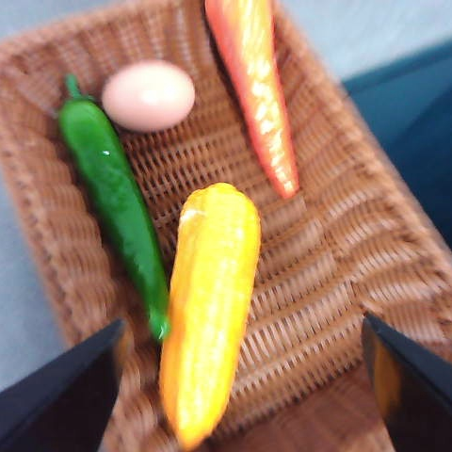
If you stuck a marker halfway between the pinkish egg located at (148, 95) and the carrot, which side of the marker would the carrot be on, right or left?
Right.
Suppose the corn is pushed on its left side, camera view. Does it slide toward the green cucumber?
No.
For a person standing where the camera is and facing the same way, which hand, right or left, is farther from the brown wicker basket located at (390, 245)?
Left.
If x increases rightward in the image, is the image x of the pinkish egg located at (148, 95) minus the image x of the carrot negative or positive?
Negative.
Is the list [the corn, the green cucumber] already sorted by image x from largest to smallest, with x growing rightward?
Yes.
